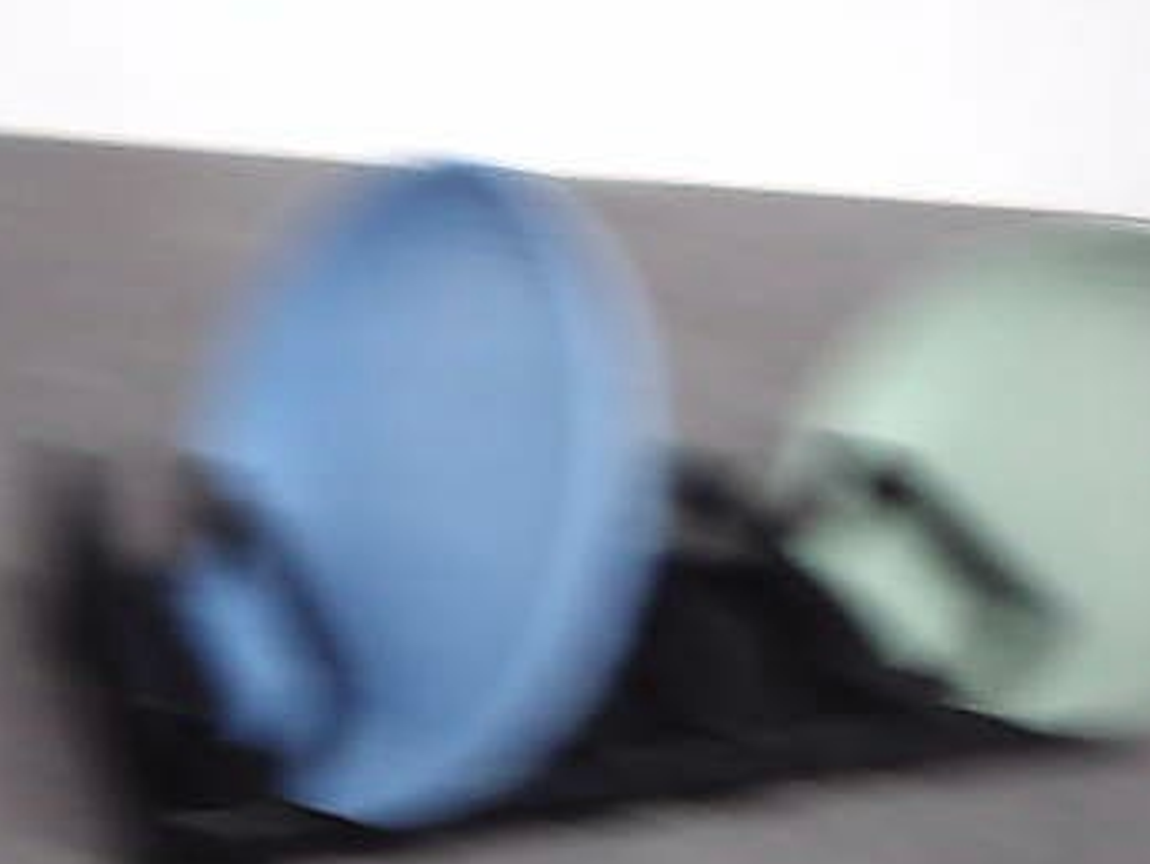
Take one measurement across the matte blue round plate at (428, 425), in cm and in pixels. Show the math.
Real size: about 20.2 cm
Edge pixels: (402, 824), (449, 165)
Apparent size = sqrt((449 - 402)^2 + (824 - 165)^2) = 661 px
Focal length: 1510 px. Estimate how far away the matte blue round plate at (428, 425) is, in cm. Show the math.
Depth = focal length * real size / apparent size = 1510 * 20.2 / 661 = 46.1 cm
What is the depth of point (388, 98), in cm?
85.6
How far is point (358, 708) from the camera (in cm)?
48.6
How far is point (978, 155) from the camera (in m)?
1.029
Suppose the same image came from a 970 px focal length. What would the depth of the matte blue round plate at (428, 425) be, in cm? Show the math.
Depth = focal length * real size / apparent size = 970 * 20.2 / 661 = 29.6 cm
